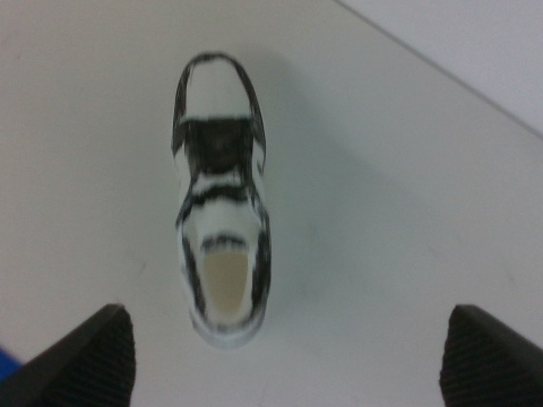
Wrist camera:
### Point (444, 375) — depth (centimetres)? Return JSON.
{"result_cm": 12.0}

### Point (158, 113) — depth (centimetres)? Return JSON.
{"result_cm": 31.9}

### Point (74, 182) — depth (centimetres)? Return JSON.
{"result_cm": 31.1}

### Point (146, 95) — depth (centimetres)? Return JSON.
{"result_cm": 31.8}

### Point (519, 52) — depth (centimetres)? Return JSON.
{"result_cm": 29.0}

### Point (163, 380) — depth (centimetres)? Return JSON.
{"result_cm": 29.9}

